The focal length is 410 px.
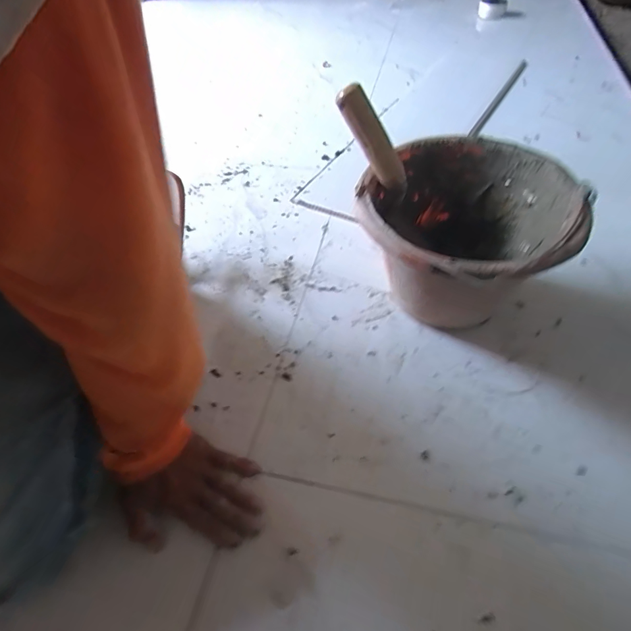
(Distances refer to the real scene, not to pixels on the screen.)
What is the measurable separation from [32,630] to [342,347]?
416 millimetres

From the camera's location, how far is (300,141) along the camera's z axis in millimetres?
981

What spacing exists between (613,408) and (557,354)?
0.086 meters

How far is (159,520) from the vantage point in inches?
16.15

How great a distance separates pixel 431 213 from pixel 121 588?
60.0 cm

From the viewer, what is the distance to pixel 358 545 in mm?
396

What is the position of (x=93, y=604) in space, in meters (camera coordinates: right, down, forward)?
(-0.203, 0.265, 0.377)

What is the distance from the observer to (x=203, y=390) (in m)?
0.520

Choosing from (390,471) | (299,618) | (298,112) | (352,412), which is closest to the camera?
(299,618)

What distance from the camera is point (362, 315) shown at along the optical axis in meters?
0.586

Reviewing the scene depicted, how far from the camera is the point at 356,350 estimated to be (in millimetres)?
549

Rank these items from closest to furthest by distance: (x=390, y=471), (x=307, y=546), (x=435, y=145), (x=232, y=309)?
(x=307, y=546)
(x=390, y=471)
(x=435, y=145)
(x=232, y=309)

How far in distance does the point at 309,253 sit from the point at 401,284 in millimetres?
212

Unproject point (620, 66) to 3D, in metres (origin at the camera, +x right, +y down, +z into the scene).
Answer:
(0.849, -0.695, 1.148)

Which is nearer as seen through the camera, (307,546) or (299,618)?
(299,618)

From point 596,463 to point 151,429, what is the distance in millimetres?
452

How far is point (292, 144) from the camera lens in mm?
969

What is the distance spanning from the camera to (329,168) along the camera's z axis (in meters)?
0.847

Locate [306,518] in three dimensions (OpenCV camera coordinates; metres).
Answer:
(-0.009, 0.205, 0.416)

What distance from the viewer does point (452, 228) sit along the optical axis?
0.625m

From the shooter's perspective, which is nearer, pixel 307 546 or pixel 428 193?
pixel 307 546

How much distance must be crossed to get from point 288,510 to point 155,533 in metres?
0.132

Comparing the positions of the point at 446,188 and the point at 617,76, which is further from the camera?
the point at 617,76
